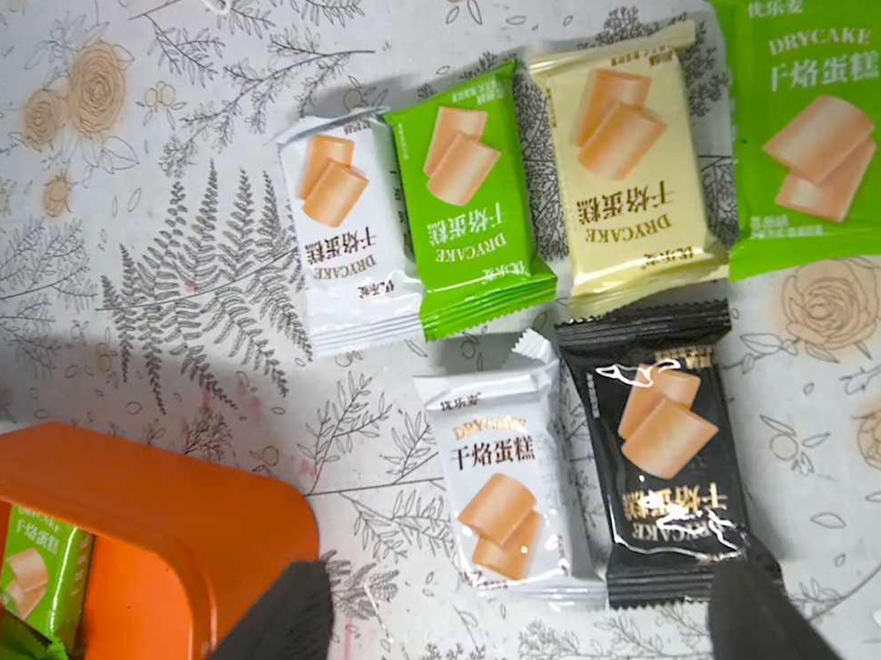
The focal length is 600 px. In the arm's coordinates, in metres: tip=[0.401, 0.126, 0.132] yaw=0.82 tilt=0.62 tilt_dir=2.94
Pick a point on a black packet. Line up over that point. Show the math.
Black packet: pixel (681, 521)
Spot straight below the gripper: (632, 443)
Gap right in the image ≈ 0.014 m
Gap up in the image ≈ -0.021 m
Image right, in the arm's axes = (cos(yaw), sin(yaw)) = (cos(0.82), sin(0.82)) = (0.682, 0.731)
Image up, in the arm's axes = (-sin(yaw), cos(yaw)) = (-0.731, 0.682)
Move = gap right × image right + gap up × image up = 0.014 × (0.682, 0.731) + (-0.021) × (-0.731, 0.682) = (0.025, -0.004) m
New position = tip + move = (0.401, 0.126) + (0.025, -0.004) = (0.426, 0.122) m
Distance to move = √(0.025² + (-0.004)²) = 0.025 m
Lined up to begin with (within 0.02 m)? 0.025 ≥ 0.02, so no
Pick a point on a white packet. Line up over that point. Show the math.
White packet: pixel (358, 266)
Spot straight below the gripper: (632, 443)
Gap right in the image ≈ -0.102 m
Gap up in the image ≈ 0.051 m
Image right, in the arm's axes = (cos(yaw), sin(yaw)) = (cos(0.82), sin(0.82)) = (0.682, 0.731)
Image up, in the arm's axes = (-sin(yaw), cos(yaw)) = (-0.731, 0.682)
Move = gap right × image right + gap up × image up = -0.102 × (0.682, 0.731) + 0.051 × (-0.731, 0.682) = (-0.107, -0.040) m
New position = tip + move = (0.401, 0.126) + (-0.107, -0.040) = (0.294, 0.086) m
Distance to move = √((-0.107)² + (-0.040)²) = 0.114 m
Lined up to begin with (within 0.02 m)? 0.114 ≥ 0.02, so no
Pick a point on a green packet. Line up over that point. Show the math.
Green packet: pixel (806, 13)
Spot straight below the gripper: (632, 443)
Gap right in the image ≈ 0.050 m
Gap up in the image ≈ 0.116 m
Image right, in the arm's axes = (cos(yaw), sin(yaw)) = (cos(0.82), sin(0.82)) = (0.682, 0.731)
Image up, in the arm's axes = (-sin(yaw), cos(yaw)) = (-0.731, 0.682)
Move = gap right × image right + gap up × image up = 0.050 × (0.682, 0.731) + 0.116 × (-0.731, 0.682) = (-0.051, 0.116) m
New position = tip + move = (0.401, 0.126) + (-0.051, 0.116) = (0.350, 0.242) m
Distance to move = √((-0.051)² + 0.116²) = 0.127 m
Lined up to begin with (within 0.02 m)? 0.127 ≥ 0.02, so no
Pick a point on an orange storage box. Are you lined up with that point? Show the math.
Orange storage box: pixel (202, 532)
Spot straight below the gripper: (632, 443)
Gap right in the image ≈ -0.147 m
Gap up in the image ≈ -0.037 m
Image right, in the arm's axes = (cos(yaw), sin(yaw)) = (cos(0.82), sin(0.82)) = (0.682, 0.731)
Image up, in the arm's axes = (-sin(yaw), cos(yaw)) = (-0.731, 0.682)
Move = gap right × image right + gap up × image up = -0.147 × (0.682, 0.731) + (-0.037) × (-0.731, 0.682) = (-0.073, -0.133) m
New position = tip + move = (0.401, 0.126) + (-0.073, -0.133) = (0.328, -0.007) m
Distance to move = √((-0.073)² + (-0.133)²) = 0.152 m
Lined up (within 0.02 m)? 0.152 ≥ 0.02, so no
